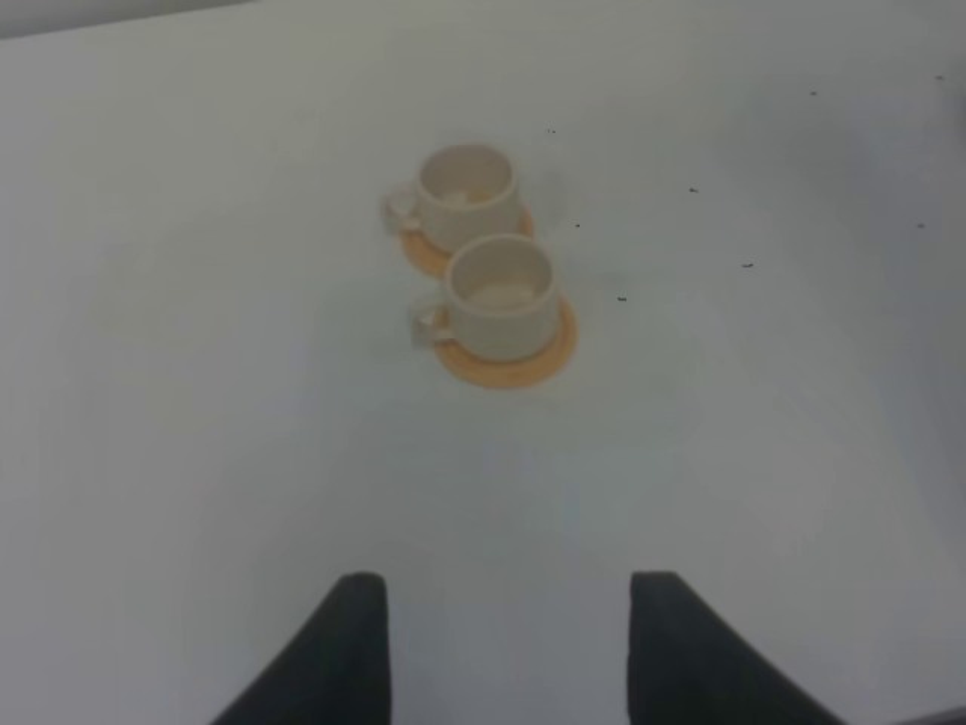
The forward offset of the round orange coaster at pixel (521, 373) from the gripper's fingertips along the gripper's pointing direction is 9 in.
